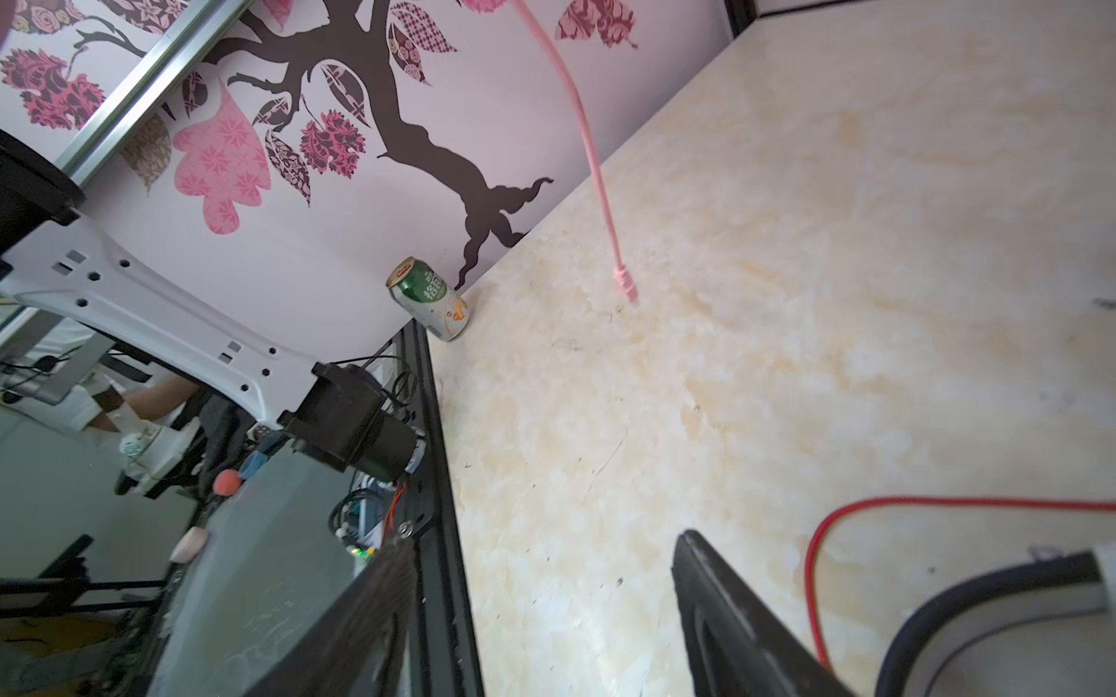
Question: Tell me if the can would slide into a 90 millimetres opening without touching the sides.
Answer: yep

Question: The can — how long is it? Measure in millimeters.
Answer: 119 millimetres

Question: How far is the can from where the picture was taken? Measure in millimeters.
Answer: 525 millimetres

